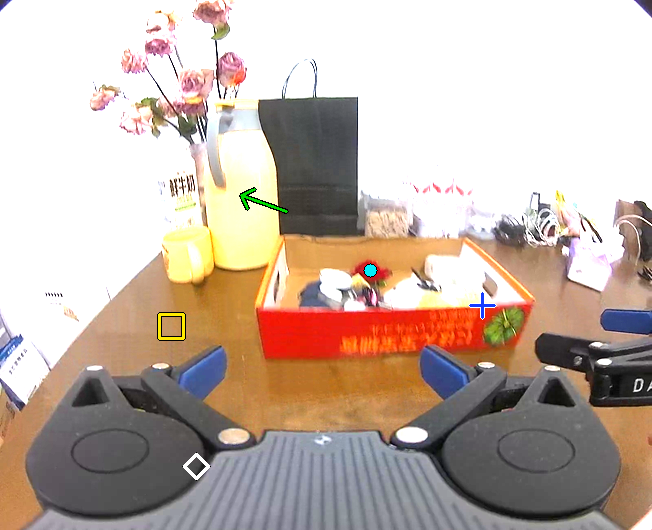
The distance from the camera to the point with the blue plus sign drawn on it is 11.8 in.
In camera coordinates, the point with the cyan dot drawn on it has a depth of 18.6 in.
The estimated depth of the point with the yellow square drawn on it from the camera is 15.2 in.
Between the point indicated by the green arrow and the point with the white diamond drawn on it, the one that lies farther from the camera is the point indicated by the green arrow.
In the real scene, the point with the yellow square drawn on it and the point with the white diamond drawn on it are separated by 15.4 in, point to point.
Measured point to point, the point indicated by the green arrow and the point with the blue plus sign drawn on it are 16.1 in apart.
